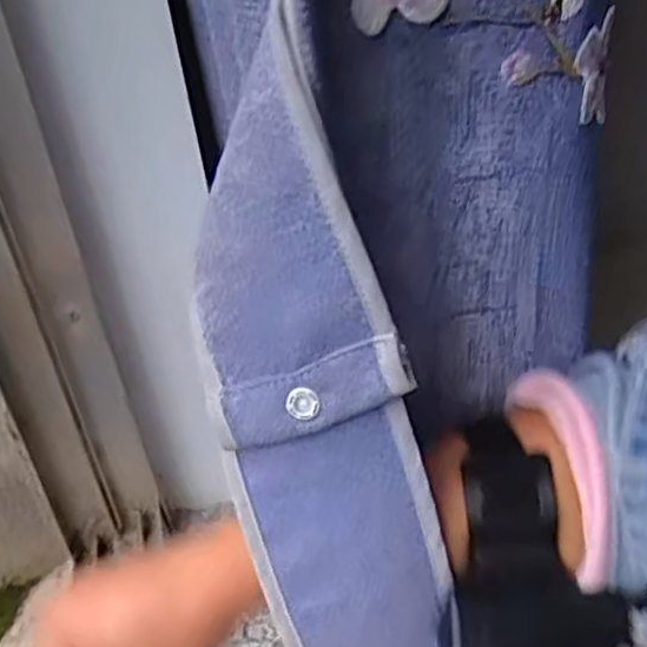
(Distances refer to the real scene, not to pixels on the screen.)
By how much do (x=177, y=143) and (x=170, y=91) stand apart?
0.030m

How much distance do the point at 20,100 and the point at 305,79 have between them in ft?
0.834

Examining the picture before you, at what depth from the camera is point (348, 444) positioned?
11.20 inches

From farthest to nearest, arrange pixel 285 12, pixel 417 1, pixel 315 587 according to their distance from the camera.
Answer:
pixel 315 587
pixel 417 1
pixel 285 12

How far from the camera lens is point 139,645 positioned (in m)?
0.296

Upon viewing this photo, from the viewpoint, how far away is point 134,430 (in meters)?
0.539

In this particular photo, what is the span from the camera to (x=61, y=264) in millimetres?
483

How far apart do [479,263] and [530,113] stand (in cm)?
6.4

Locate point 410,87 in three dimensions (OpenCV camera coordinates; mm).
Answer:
(30, -81, 281)

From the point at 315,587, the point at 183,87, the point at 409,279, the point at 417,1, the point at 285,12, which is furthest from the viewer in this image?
the point at 183,87

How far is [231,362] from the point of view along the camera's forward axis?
10.85 inches

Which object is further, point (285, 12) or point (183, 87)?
point (183, 87)

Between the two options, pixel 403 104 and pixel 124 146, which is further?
pixel 124 146

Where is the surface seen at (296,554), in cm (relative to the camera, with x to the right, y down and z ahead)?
(-1.0, 9.0, 29.8)

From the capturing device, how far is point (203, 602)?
0.304 meters

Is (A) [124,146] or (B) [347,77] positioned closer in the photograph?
(B) [347,77]

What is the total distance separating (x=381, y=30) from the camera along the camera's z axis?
263 mm

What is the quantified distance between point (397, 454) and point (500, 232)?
101 millimetres

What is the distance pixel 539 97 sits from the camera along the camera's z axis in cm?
28.8

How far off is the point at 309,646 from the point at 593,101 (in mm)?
236

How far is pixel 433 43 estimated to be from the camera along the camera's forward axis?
10.77 inches

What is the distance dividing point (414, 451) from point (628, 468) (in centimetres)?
8.1

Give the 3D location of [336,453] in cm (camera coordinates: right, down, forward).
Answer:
(0.5, 4.8, 28.5)
